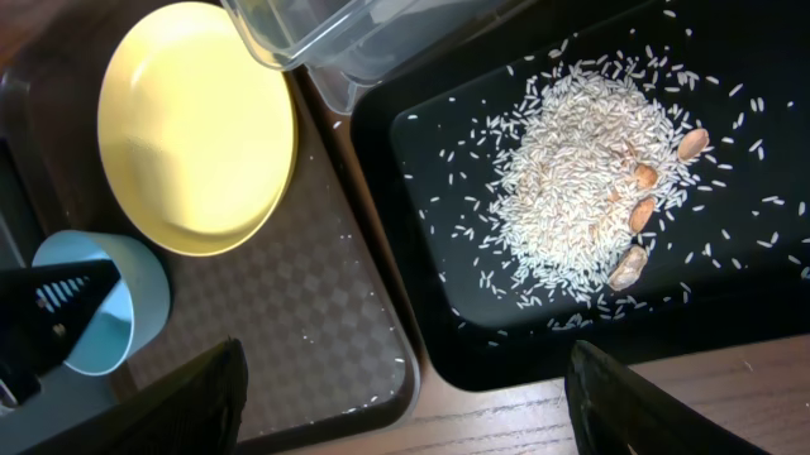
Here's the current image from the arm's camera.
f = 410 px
Relative position in the image: is the yellow plate at <198, 114> right or left of the black tray at <747, 46>? Return JSON.
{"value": "left"}
Is the black tray at <747, 46> a place that the yellow plate at <198, 114> reaches by moving closer to the camera or farther from the camera? Return JSON.
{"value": "closer"}
